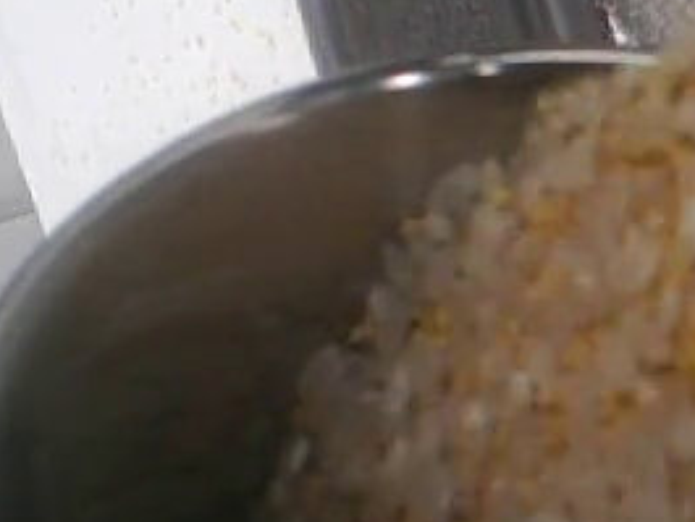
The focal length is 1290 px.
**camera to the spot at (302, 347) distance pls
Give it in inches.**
4.6 inches

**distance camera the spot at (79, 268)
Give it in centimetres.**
10.0 centimetres

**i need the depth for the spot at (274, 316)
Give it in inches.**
4.5 inches

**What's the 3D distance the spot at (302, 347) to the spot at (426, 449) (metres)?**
0.020 metres

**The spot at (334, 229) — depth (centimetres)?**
11.4 centimetres

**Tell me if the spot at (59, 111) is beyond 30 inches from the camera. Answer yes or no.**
No

